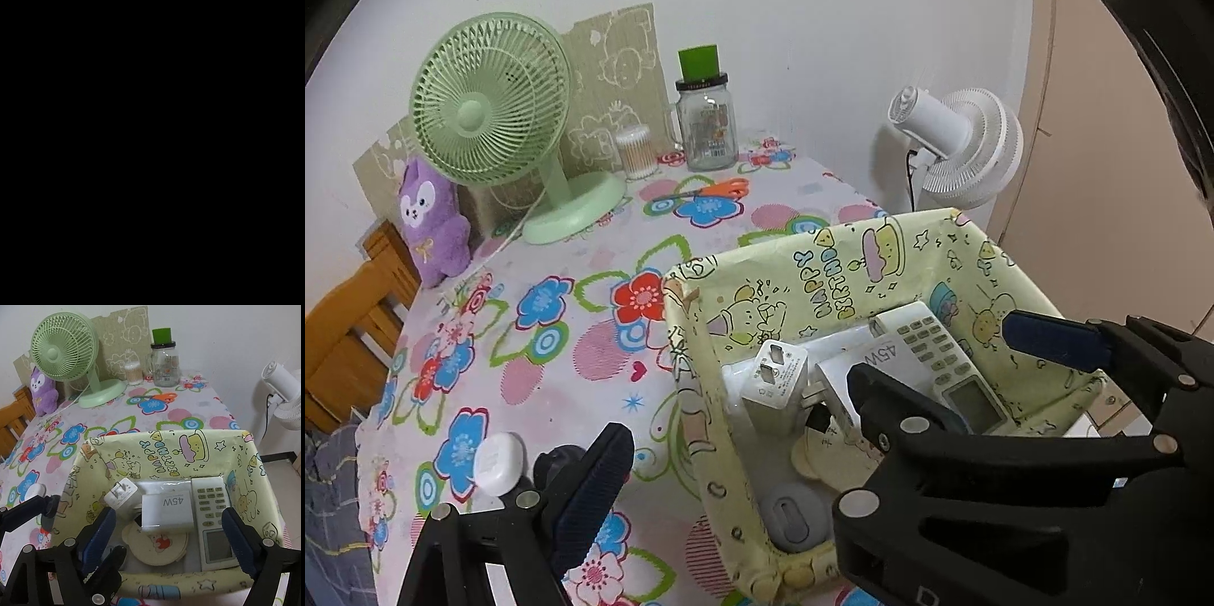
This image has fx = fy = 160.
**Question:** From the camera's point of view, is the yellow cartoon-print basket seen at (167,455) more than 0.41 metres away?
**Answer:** No.

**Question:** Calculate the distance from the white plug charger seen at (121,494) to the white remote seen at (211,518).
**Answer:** ~0.109 metres.

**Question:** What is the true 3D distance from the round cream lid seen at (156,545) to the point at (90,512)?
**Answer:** ~0.086 metres.

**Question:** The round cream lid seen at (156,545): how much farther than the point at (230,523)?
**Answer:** ~0.082 metres.

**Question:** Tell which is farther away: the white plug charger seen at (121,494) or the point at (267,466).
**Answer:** The point at (267,466).

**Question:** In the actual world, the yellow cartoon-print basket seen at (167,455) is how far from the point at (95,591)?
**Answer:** ~0.158 metres.

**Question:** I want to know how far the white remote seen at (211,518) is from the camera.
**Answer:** ~0.166 metres.

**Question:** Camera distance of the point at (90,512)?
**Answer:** ~0.170 metres.

